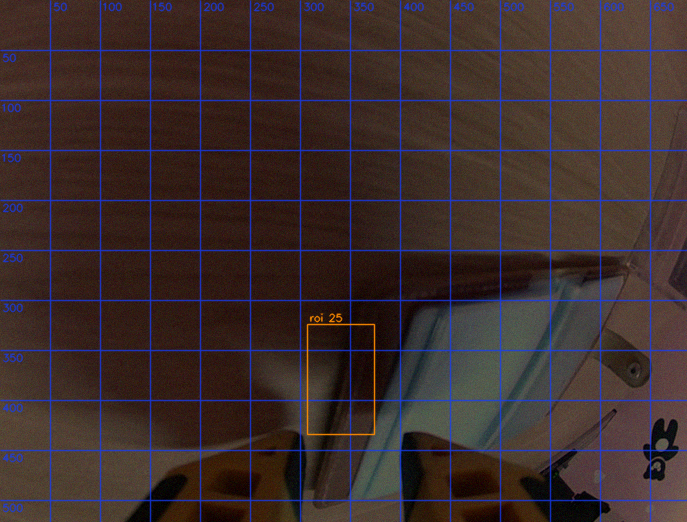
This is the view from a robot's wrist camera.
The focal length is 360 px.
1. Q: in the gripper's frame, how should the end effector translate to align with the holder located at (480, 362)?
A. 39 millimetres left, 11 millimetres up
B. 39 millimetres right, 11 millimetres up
B.
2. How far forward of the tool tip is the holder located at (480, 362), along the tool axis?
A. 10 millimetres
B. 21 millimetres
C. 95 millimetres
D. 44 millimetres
B.
